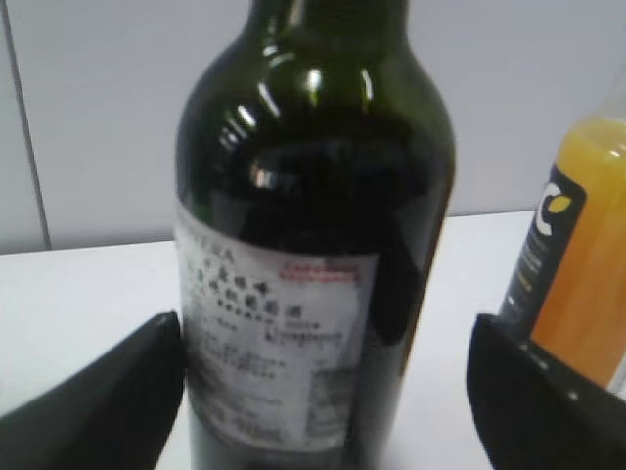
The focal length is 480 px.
**Question:** the depth at pixel 553,247 in cm?
**Answer:** 15.2 centimeters

**Question:** Pixel 586,20 is how far from the camera in cm?
**Answer:** 35.0 centimeters

**Question:** Looking at this photo, what's the depth of pixel 567,281 in cm?
**Answer:** 14.9 centimeters

**Question:** Please tell me whether pixel 94,299 or pixel 123,403 is farther from the camera.
**Answer:** Pixel 94,299

**Question:** Give the range difference of pixel 106,25 relative to pixel 102,442. In cm, please.
**Answer:** 18.7 centimeters

**Question:** Judging from the image, how far is pixel 553,247 from pixel 567,281 in cm?
**Answer:** 1.1 centimeters

